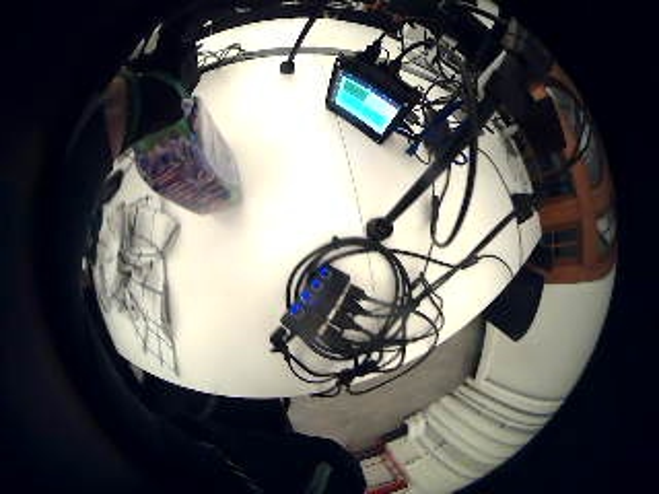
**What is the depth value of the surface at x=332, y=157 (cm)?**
Somewhere near 21.8 cm.

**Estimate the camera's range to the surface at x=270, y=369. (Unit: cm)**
Approximately 19.1 cm.

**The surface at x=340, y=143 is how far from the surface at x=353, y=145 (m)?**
That's roughly 0.020 m.

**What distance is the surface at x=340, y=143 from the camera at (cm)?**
Roughly 22.1 cm from the viewpoint.

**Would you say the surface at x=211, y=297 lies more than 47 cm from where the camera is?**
No.

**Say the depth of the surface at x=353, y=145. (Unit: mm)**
That's 224 mm.

